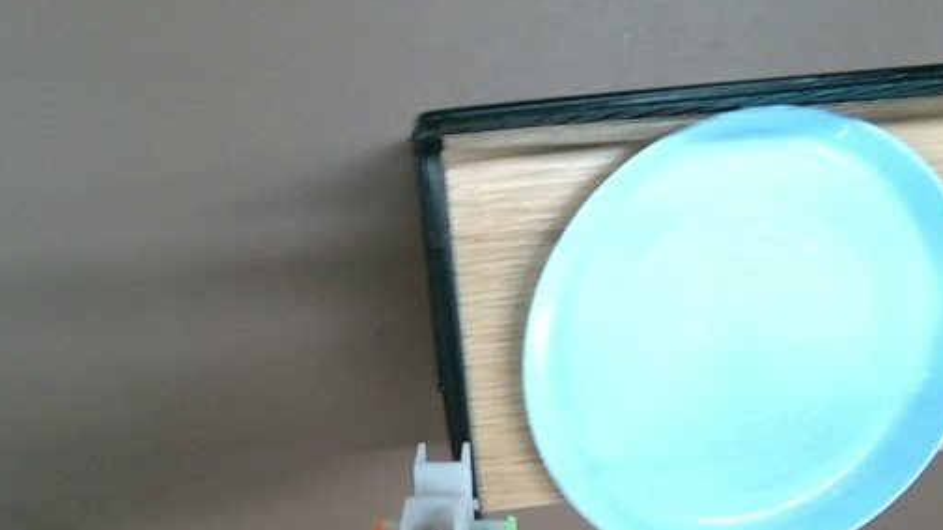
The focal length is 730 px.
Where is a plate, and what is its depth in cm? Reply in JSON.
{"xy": [753, 340], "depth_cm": 29.5}
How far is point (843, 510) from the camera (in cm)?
31.1
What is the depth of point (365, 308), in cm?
43.7
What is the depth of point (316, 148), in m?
0.41
